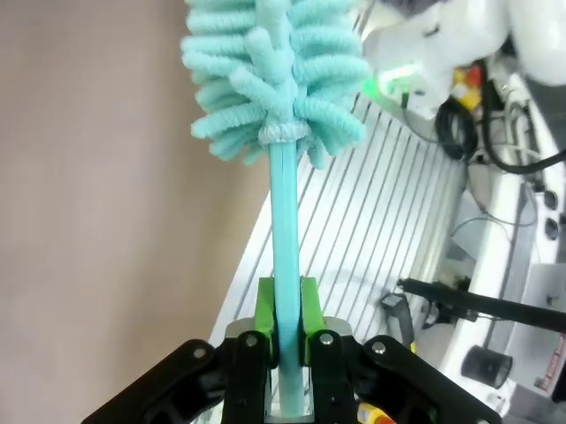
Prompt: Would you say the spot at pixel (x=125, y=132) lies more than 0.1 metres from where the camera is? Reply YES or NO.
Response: YES

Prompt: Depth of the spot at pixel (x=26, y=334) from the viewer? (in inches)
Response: The spot at pixel (x=26, y=334) sits about 8.8 inches away.

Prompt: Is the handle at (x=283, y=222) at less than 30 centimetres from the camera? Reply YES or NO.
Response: YES

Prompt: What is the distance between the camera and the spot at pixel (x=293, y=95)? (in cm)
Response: Maybe 12.1 centimetres.

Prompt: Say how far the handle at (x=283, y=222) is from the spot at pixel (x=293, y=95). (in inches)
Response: Close to 2.0 inches.

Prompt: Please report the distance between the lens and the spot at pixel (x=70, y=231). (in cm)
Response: I'd estimate 24.6 centimetres.

